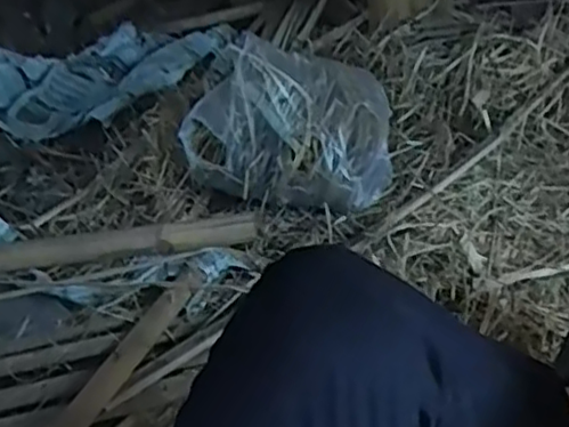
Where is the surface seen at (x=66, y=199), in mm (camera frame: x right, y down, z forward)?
(-352, -23, 1198)

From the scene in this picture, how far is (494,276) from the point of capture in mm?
958

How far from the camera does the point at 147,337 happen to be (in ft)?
2.944

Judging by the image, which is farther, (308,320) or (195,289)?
(195,289)

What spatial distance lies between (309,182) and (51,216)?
430 mm

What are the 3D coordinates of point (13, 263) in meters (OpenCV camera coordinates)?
(-0.406, 0.074, 1.108)

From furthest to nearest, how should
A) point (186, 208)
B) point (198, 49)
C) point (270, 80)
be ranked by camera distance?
1. point (198, 49)
2. point (186, 208)
3. point (270, 80)

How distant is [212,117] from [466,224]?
15.37 inches

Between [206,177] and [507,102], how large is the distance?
501 mm

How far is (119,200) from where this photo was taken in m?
1.152

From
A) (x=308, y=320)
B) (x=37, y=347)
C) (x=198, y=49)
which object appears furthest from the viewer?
(x=198, y=49)

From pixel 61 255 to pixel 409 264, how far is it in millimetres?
524

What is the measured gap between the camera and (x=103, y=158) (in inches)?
47.96

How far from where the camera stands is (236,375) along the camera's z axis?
41.2 cm

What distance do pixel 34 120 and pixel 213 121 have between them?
0.527 metres

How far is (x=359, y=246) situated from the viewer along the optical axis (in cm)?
99.3

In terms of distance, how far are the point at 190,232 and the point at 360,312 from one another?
68.0cm

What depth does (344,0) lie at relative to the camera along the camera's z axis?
5.650 ft

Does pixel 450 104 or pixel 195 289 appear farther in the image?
pixel 450 104

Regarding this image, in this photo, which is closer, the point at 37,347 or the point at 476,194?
the point at 37,347

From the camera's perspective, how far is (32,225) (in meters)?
1.160

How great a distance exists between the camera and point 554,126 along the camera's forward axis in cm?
117.0

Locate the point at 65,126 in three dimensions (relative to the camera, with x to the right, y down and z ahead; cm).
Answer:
(-43.3, -17.3, 146.6)
